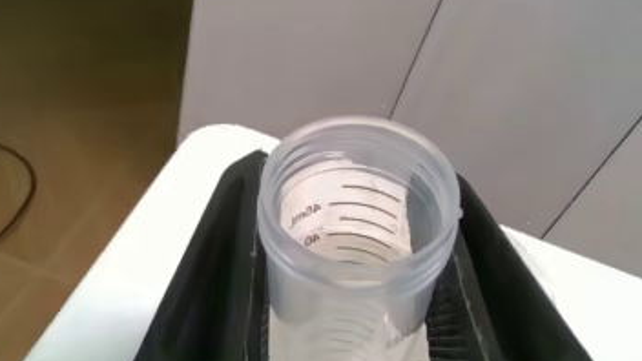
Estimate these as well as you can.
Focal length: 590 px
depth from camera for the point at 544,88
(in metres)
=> Approximately 1.040 metres.
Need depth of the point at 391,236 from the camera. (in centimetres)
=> Approximately 12.1 centimetres.
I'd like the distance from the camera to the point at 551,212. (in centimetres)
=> Approximately 123.8 centimetres.
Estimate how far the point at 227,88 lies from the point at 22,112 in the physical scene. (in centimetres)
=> Approximately 62.5 centimetres.
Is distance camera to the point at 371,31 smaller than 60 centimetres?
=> No.
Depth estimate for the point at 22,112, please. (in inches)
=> Approximately 53.4 inches.
